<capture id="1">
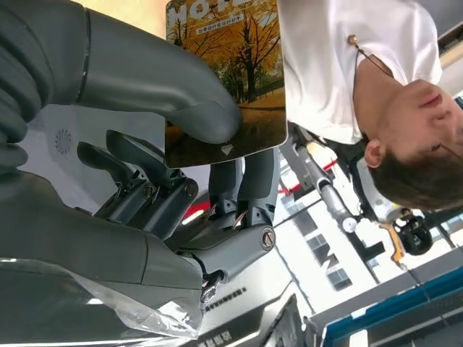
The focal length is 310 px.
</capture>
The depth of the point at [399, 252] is 1.81m.
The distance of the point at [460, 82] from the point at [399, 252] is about 1.75m.
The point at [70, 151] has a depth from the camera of 1.12m.
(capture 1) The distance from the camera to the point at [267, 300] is 5.56m.
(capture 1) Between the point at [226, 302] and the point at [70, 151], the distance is 5.18m.
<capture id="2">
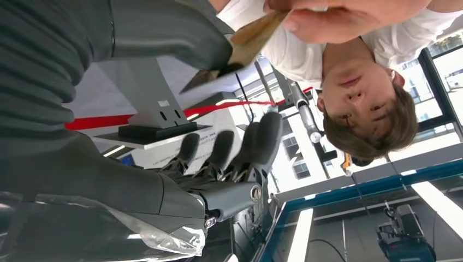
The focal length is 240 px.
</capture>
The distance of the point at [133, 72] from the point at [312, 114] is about 1.44m.
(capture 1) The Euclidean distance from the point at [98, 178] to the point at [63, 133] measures 0.24m.
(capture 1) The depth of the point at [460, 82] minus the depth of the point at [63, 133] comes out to 1.46m.
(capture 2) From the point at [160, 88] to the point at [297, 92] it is 1.24m.
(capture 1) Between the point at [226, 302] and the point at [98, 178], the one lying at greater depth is the point at [226, 302].
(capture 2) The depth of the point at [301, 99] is 1.95m.
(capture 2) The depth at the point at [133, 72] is 1.02m.
